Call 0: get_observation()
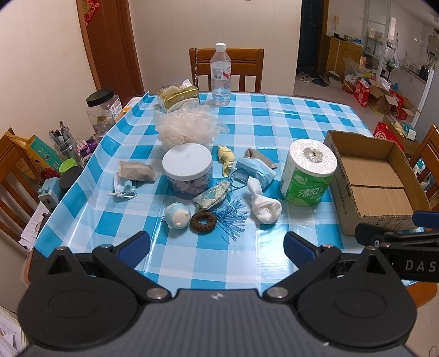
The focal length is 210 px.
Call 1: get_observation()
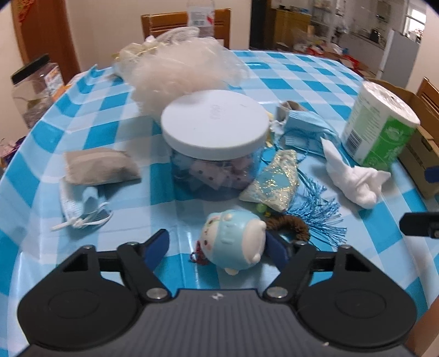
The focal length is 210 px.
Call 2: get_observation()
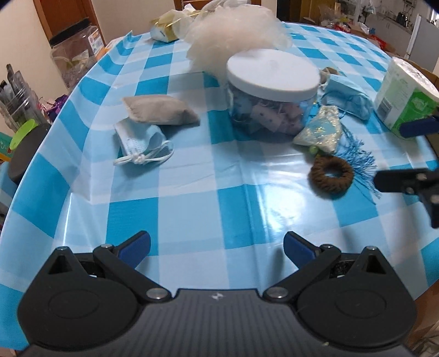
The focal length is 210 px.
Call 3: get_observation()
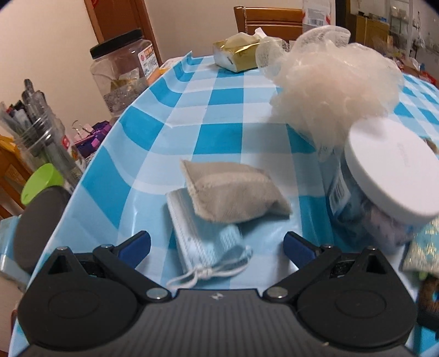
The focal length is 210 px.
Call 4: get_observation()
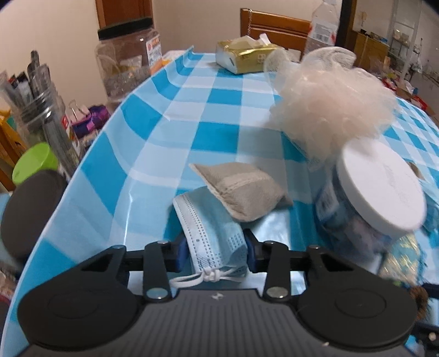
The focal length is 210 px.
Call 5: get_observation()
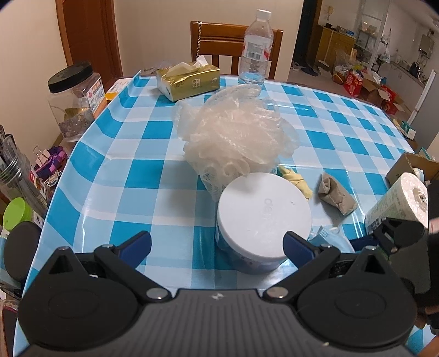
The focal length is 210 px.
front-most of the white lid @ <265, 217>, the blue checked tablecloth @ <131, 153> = white lid
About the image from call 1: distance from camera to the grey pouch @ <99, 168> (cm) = 18
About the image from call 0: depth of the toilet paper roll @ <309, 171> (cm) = 32
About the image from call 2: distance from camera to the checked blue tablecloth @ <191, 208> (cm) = 18
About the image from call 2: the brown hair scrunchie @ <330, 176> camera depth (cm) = 18
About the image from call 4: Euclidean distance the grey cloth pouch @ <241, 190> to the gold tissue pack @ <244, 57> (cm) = 34
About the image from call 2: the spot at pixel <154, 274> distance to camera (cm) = 15
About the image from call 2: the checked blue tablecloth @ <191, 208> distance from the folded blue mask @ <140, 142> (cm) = 8
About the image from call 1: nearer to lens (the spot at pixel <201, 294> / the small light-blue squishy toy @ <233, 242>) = spot at pixel <201, 294>
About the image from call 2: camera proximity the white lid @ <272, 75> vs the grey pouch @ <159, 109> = white lid
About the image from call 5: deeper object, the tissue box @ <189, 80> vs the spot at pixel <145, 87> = spot at pixel <145, 87>
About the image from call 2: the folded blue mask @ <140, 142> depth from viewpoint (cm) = 19
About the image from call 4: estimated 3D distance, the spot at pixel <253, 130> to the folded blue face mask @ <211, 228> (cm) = 17
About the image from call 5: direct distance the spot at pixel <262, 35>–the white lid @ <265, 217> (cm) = 38
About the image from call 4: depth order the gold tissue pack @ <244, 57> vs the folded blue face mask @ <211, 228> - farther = gold tissue pack
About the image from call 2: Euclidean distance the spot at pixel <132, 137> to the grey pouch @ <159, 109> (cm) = 4
